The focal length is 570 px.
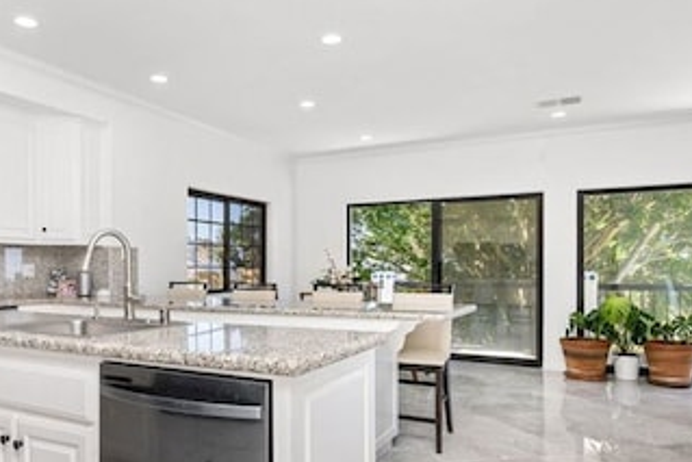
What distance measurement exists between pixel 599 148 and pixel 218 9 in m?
4.55

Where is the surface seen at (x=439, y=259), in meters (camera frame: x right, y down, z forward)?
(1.03, 0.36, 7.00)

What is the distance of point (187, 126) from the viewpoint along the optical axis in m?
5.60

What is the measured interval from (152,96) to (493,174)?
12.5 ft

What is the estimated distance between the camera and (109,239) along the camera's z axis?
14.8 feet

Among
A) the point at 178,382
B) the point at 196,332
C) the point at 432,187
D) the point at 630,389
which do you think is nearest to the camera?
the point at 178,382

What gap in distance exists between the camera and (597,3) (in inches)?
139

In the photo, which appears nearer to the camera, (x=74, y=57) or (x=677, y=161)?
(x=74, y=57)

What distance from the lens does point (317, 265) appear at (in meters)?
7.46

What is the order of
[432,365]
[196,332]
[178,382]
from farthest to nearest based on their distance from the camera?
[432,365], [196,332], [178,382]

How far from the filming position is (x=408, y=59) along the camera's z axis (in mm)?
4265

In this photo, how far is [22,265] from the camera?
170 inches

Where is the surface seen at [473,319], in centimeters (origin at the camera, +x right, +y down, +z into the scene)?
(141, 106, 691)

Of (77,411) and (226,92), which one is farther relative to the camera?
(226,92)

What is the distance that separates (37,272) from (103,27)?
219cm

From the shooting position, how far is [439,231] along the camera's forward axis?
7.04 metres

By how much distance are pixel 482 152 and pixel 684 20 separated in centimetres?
304

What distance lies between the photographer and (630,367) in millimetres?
5936

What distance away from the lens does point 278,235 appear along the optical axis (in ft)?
23.8

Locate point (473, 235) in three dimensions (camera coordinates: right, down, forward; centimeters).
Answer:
(139, 8, 690)

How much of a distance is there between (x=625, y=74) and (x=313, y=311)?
3.08 meters

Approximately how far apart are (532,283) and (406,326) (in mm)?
3790

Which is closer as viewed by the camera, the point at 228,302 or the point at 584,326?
the point at 228,302
